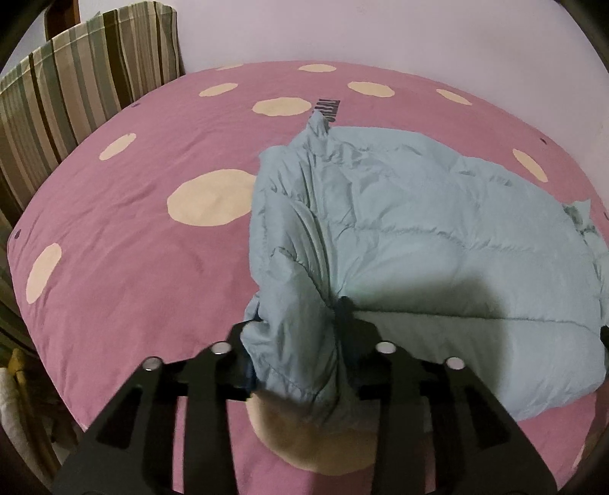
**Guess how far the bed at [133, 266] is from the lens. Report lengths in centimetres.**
It's about 18cm away.

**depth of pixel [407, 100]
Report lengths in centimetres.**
40cm or so.

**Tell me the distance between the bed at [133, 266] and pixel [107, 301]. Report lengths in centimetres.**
Estimated: 4cm.

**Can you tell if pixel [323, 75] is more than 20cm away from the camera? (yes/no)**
Yes.

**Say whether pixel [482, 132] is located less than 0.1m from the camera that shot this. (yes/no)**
No.

